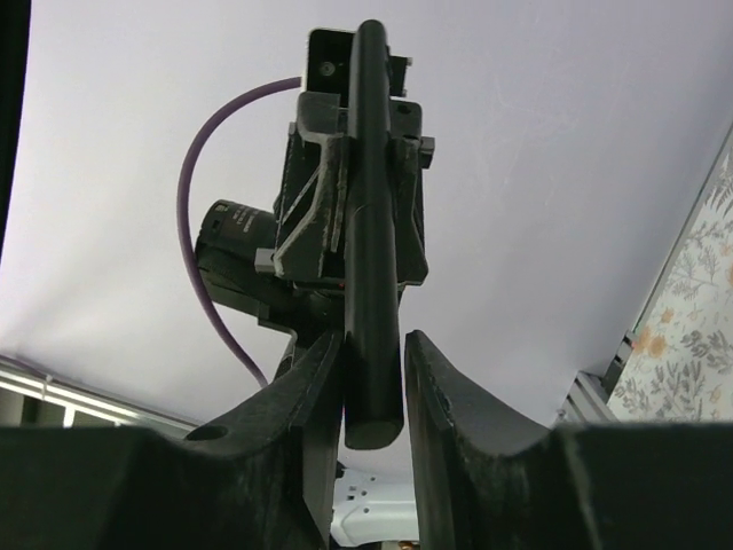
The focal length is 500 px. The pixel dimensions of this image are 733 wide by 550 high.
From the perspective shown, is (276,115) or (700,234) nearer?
(700,234)

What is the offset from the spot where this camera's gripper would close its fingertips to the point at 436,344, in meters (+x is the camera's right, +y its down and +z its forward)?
(0.106, 0.087, 0.610)

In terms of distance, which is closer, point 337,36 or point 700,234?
point 337,36

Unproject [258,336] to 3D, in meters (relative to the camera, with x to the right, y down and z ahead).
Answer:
(-0.170, 0.097, 0.782)

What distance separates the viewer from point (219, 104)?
699 mm

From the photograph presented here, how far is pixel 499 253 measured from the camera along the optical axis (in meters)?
0.72

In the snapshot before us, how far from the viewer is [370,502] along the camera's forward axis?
48.4 cm

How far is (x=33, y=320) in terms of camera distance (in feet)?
2.66

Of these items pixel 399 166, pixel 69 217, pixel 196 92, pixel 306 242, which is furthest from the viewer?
pixel 69 217

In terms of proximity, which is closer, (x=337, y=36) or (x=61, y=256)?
(x=337, y=36)

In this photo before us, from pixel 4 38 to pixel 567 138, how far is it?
209.3cm

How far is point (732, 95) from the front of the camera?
618 mm

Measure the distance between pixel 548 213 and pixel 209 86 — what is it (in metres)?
0.51

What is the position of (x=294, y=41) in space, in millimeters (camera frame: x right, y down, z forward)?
(-96, -313, 669)

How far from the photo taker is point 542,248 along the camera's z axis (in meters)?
0.71

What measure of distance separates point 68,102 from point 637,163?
80.6 cm

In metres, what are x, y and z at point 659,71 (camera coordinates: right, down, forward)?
(0.384, -0.267, 0.637)

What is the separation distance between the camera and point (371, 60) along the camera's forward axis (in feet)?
0.59

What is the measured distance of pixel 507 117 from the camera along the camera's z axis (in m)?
0.67

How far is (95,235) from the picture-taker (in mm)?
764

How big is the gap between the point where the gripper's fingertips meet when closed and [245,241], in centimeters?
18.5

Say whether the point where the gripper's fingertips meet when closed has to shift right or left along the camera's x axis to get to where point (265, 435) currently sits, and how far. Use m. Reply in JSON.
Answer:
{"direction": "left", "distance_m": 0.018}

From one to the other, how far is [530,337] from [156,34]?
68.6cm

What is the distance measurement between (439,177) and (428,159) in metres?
0.43

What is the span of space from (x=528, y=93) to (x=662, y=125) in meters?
0.19

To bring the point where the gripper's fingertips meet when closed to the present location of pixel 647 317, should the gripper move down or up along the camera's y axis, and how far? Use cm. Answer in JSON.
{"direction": "down", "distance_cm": 3.6}

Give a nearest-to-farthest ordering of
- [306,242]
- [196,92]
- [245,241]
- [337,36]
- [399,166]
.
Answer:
[399,166] → [306,242] → [337,36] → [245,241] → [196,92]
